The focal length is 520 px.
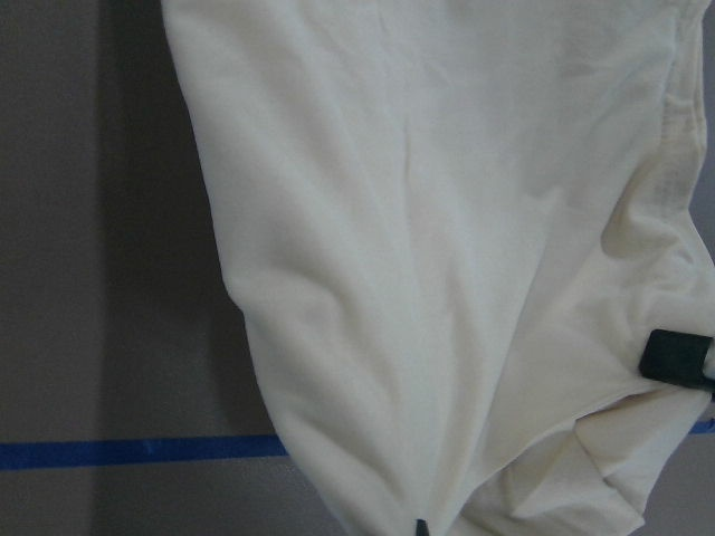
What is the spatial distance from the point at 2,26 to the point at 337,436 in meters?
0.17

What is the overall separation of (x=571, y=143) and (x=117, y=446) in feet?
0.86

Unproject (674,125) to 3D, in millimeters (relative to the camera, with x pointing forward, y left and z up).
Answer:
(310, -189, 87)

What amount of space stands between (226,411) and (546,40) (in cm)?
24.2

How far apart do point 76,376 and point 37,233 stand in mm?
54

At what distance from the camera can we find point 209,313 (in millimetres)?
208

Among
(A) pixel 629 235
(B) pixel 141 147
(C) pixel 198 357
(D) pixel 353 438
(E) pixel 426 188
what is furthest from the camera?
(A) pixel 629 235

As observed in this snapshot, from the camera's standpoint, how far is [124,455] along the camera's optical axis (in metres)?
0.20

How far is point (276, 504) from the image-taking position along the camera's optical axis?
0.24 metres

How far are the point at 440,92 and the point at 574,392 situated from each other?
0.529ft

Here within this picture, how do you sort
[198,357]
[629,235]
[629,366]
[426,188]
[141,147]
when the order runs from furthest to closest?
[629,235] → [629,366] → [426,188] → [198,357] → [141,147]

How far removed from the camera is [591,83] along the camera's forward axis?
0.28m

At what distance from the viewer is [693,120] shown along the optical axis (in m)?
0.31

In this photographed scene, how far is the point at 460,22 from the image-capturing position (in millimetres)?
245

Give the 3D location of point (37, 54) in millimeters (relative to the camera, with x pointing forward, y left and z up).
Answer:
(170, 105, 71)

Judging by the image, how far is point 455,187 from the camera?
0.822 feet

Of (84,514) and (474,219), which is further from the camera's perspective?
(474,219)

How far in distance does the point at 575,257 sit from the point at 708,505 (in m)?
0.25

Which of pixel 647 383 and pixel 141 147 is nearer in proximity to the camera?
pixel 141 147

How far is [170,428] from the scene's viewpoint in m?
0.21

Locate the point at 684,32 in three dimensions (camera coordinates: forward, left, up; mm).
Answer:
(304, -192, 141)

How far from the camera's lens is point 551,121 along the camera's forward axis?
277 millimetres

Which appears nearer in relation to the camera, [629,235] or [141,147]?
[141,147]
